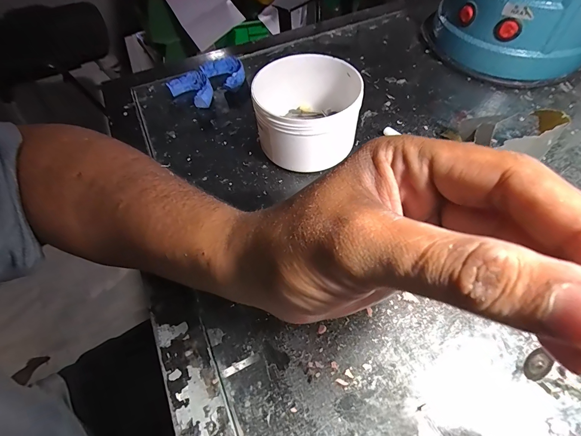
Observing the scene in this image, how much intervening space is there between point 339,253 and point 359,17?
0.456 meters

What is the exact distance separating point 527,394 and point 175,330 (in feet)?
0.724

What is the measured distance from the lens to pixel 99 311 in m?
1.042

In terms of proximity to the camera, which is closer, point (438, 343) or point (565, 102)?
point (438, 343)

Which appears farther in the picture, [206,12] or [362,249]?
[206,12]

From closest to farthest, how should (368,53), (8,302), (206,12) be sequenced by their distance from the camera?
(368,53), (206,12), (8,302)

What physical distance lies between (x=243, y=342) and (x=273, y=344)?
0.063 ft

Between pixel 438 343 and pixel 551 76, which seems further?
pixel 551 76

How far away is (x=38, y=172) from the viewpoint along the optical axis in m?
0.215

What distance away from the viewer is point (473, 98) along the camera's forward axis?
1.108 ft

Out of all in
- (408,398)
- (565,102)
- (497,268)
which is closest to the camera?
(497,268)

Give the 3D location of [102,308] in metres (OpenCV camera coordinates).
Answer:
(-0.632, 0.303, 1.055)

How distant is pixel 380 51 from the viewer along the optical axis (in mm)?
387

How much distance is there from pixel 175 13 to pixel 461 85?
1.503 feet

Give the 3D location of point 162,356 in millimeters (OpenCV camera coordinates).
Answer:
(-84, 91, 206)

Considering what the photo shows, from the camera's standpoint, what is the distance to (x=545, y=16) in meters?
0.287

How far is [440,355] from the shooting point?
0.644 feet

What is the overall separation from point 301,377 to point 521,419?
126 millimetres

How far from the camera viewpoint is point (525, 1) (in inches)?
11.27

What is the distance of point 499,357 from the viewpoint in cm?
19.4

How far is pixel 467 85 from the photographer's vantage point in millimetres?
348

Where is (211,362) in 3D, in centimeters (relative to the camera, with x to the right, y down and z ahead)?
(-5.1, 9.3, 20.2)

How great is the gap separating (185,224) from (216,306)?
0.285ft
